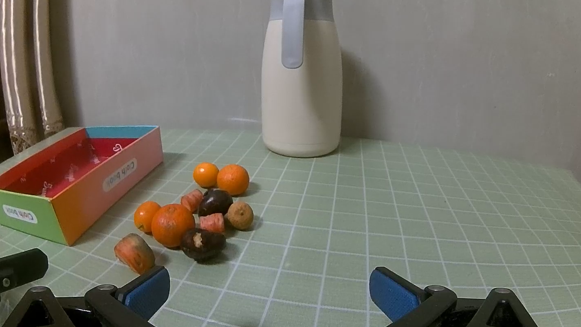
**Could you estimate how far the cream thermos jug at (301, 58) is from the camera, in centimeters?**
roughly 35.6cm

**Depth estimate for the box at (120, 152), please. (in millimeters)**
roughly 350mm

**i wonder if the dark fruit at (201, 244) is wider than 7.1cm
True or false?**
false

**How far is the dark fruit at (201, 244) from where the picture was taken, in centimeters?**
roughly 24.5cm

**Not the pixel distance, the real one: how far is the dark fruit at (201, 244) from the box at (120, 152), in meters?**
roughly 0.194m

